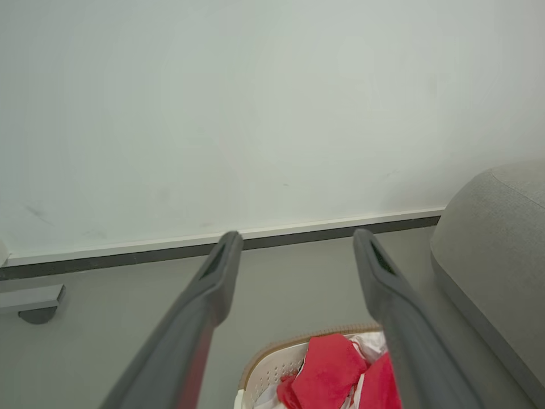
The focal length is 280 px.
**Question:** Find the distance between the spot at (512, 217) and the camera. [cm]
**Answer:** 44.2

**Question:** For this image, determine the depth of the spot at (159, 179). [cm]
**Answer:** 64.4

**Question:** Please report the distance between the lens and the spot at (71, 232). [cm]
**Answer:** 67.3

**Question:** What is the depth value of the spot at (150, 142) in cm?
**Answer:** 59.7

